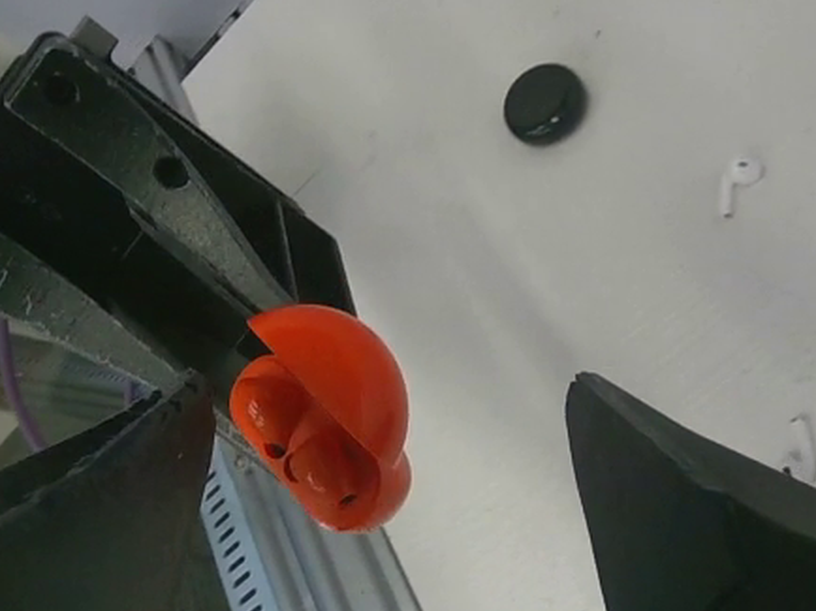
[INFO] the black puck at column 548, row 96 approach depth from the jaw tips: 27.2 cm
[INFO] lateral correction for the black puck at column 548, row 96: Right
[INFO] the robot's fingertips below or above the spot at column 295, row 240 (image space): Below
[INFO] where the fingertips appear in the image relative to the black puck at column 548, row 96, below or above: Below
